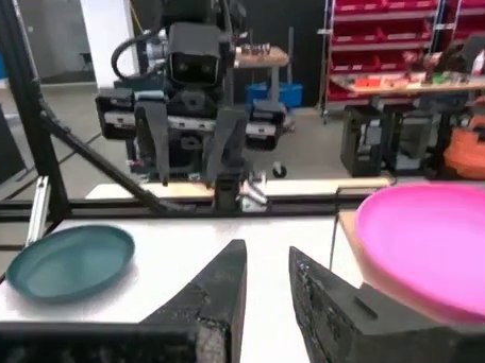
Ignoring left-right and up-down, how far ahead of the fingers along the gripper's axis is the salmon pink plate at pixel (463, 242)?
21.2cm or so.

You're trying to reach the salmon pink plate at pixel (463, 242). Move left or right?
Right, that's it.

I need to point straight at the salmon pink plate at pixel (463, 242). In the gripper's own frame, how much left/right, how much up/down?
You'd move 22.8cm to the right and 11.4cm down.

